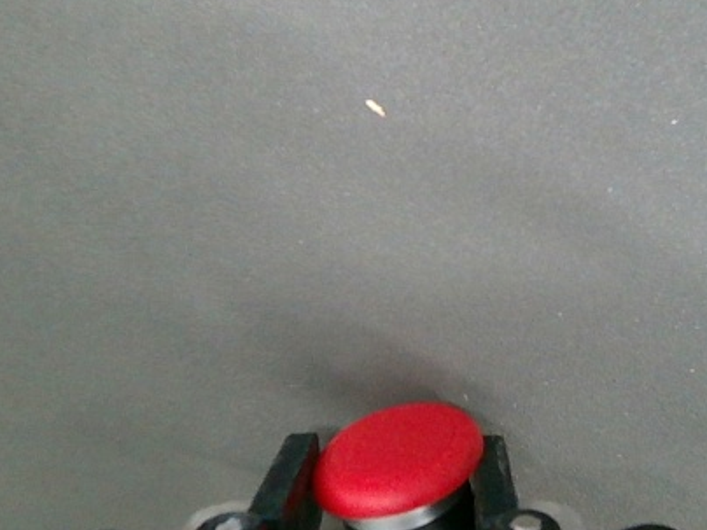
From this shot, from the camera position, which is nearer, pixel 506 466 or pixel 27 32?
pixel 506 466

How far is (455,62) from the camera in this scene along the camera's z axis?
14.8 cm

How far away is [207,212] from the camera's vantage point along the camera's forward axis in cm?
16.6

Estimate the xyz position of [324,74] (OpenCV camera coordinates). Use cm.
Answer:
(-0.6, -4.3, 15.4)

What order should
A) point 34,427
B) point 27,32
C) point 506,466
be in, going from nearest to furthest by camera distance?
point 506,466 < point 27,32 < point 34,427

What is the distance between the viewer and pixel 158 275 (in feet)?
0.565

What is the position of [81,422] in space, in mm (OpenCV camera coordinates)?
(-69, 41, 186)

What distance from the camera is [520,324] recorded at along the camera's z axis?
0.519 feet

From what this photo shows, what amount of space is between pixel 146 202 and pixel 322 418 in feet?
0.223

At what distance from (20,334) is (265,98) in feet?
0.290

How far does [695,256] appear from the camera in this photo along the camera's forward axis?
147mm

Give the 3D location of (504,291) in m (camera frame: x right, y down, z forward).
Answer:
(0.036, 0.006, 0.157)

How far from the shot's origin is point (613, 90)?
0.467ft

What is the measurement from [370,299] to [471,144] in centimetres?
4.4

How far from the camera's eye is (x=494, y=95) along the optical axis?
148 millimetres

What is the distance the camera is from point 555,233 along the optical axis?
15.2cm

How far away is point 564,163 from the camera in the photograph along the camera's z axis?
0.148m

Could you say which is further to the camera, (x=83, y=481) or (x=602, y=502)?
(x=83, y=481)

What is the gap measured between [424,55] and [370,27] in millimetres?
13

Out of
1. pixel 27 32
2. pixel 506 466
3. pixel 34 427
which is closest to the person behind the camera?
pixel 506 466

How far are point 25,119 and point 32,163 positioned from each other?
0.010 meters

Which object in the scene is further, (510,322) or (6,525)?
(6,525)

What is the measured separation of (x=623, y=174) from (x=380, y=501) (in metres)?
0.087
